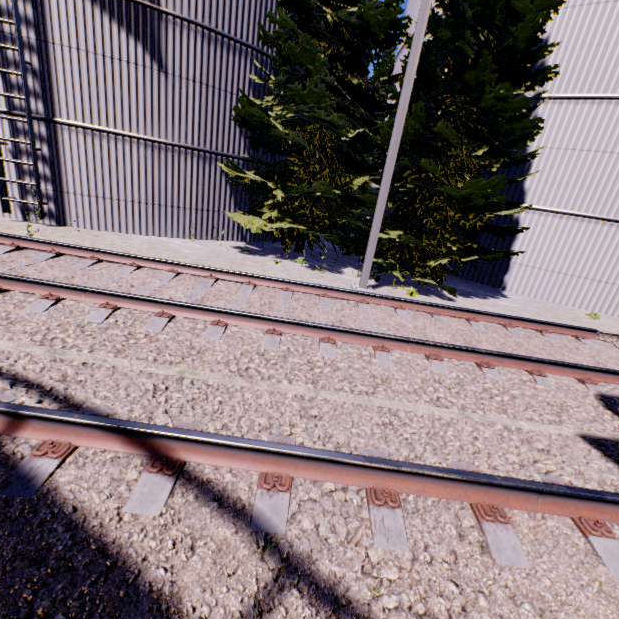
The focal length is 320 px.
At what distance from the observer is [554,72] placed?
8426 millimetres

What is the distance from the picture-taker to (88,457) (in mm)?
2267

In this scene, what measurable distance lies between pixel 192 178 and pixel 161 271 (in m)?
5.02

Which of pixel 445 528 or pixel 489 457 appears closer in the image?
pixel 445 528

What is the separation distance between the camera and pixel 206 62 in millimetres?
9238

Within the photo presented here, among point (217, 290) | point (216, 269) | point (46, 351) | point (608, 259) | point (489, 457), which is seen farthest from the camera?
point (608, 259)

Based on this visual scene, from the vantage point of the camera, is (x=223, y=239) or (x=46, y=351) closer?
(x=46, y=351)

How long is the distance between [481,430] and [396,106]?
10.2 meters

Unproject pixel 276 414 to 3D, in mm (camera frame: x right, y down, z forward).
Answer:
(-315, 1006, 3071)

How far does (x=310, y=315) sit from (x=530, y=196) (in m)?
9.29

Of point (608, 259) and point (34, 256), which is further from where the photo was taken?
point (608, 259)

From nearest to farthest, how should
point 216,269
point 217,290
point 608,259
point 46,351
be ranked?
point 46,351
point 217,290
point 216,269
point 608,259

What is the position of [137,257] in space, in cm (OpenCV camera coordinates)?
(-345, -105, 647)

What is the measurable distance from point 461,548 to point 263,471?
4.59 feet

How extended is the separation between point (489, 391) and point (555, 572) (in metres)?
2.38

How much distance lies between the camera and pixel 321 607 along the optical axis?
1.66m

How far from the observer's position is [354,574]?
1.83 m

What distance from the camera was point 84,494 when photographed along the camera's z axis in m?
2.02

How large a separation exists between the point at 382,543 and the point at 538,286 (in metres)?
11.4

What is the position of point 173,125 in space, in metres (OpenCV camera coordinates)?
(-3.99, -5.41, 9.45)

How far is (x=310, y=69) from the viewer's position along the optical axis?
864cm

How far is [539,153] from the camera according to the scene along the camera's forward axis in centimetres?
904

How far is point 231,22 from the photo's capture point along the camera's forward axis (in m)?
9.22
